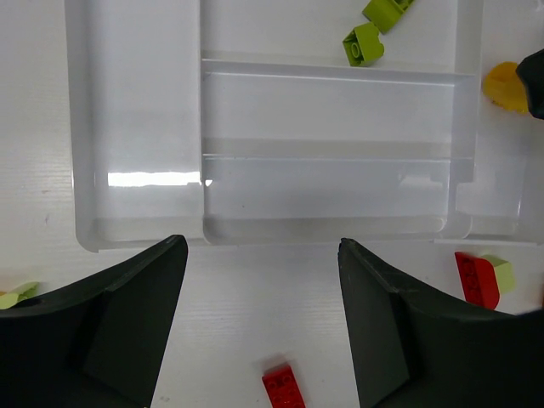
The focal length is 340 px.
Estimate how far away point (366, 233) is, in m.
0.35
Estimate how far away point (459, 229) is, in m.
0.35
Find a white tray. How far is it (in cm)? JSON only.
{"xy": [227, 127], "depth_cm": 31.9}
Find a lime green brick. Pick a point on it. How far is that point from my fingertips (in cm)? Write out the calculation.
Where the fingertips would meet: at (258, 244), depth ≈ 14.9 cm
Lime green brick: at (363, 47), depth ≈ 30.0 cm
Forward = object depth − fingertip depth = 30.0 − 14.9 = 15.1 cm
Right of the fingertips ≈ 8.9 cm
Down from the fingertips ≈ -16.1 cm
Distance = √(forward² + right² + down²) = √(15.1² + 8.9² + (-16.1)²) = 23.8 cm
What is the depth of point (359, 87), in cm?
33.4
